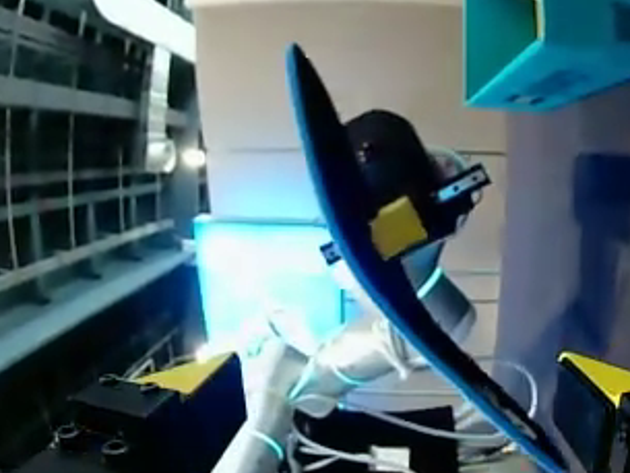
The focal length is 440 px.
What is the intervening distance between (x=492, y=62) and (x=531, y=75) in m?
0.270

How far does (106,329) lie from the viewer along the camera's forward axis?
5.126 metres

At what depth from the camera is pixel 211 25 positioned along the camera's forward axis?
166.4 centimetres

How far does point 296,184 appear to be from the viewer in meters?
2.072

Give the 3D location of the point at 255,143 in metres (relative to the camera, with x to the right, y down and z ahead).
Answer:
(-0.290, -0.430, 2.007)

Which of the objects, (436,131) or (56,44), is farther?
(56,44)

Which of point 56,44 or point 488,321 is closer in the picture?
point 488,321

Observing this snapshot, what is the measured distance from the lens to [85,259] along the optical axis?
5216 millimetres

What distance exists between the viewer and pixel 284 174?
2.060 m

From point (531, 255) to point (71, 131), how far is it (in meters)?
5.474

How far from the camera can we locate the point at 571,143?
545 mm

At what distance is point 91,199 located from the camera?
5313 millimetres

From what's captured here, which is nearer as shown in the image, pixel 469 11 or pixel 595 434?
pixel 595 434

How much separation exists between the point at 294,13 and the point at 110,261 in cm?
520.5

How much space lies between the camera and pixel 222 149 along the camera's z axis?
2.046 metres

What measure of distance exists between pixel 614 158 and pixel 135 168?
6.296m

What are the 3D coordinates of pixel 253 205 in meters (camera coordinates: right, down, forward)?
(-0.310, -0.150, 2.146)

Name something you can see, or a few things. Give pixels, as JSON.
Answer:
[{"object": "insole", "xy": [356, 215]}]
